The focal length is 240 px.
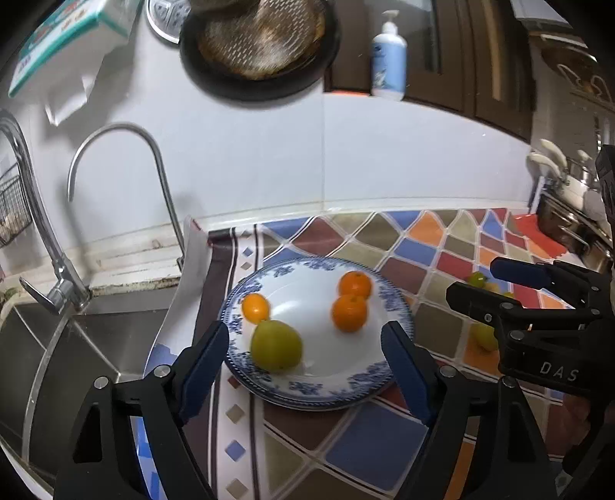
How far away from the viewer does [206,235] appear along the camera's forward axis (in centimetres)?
35.0

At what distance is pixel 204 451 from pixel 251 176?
14.19 inches

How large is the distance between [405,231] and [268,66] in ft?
1.168

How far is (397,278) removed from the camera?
318 millimetres

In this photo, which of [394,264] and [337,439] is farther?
[394,264]

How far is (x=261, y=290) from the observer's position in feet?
0.971

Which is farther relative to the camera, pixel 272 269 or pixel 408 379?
pixel 272 269

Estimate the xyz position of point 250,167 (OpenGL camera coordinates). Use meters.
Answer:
(-0.083, 0.145, -0.337)

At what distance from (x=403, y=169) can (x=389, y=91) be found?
0.481ft

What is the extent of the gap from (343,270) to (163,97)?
0.372m

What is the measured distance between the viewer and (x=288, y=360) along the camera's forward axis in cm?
18.9

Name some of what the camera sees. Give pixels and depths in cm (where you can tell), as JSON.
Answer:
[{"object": "curved tap", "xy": [157, 157], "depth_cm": 21.5}, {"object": "sink", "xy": [57, 346]}, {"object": "white wall", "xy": [346, 162], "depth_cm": 36.0}, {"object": "soap bottle", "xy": [389, 58]}, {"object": "pan", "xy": [261, 42]}, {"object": "blue-and-white plate", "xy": [319, 392], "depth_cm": 18.1}]

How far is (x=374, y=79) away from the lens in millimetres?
304

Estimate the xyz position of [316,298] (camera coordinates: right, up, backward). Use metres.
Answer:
(0.014, -0.045, -0.286)

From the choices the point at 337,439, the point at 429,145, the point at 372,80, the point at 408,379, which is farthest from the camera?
the point at 429,145

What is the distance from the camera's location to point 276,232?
37.3 cm

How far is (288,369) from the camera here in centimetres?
19.3

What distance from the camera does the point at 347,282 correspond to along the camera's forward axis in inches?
10.59
